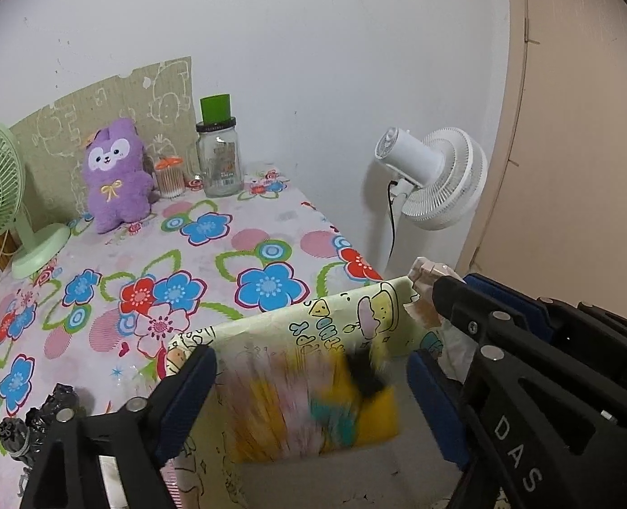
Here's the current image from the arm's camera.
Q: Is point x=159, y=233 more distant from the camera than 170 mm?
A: yes
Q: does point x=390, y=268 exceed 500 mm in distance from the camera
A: yes
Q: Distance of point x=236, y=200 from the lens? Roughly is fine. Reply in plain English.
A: Point x=236, y=200 appears at a camera distance of 477 mm.
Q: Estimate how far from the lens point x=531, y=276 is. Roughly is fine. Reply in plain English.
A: Point x=531, y=276 lies at roughly 835 mm from the camera.
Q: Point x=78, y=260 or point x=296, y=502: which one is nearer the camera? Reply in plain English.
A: Of point x=78, y=260 and point x=296, y=502, the one in front from the camera's view is point x=296, y=502.
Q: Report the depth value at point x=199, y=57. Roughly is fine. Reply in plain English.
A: Along the camera's viewing axis, point x=199, y=57 is 428 mm out.
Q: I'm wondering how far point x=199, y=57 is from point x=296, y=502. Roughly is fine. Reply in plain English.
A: distance from point x=296, y=502 to point x=199, y=57 is roughly 684 mm
